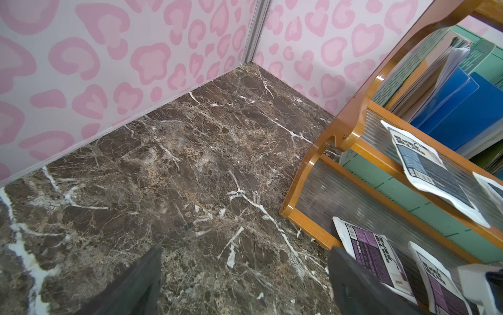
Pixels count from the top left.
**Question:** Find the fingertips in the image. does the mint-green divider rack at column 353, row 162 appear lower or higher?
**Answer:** Higher.

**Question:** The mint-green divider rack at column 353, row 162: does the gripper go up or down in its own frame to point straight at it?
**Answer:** Down.

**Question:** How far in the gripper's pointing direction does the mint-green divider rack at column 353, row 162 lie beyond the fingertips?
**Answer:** About 0.272 m.

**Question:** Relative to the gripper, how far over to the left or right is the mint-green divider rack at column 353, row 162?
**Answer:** Right 0.234 m.

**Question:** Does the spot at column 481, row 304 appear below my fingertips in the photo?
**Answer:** Yes.

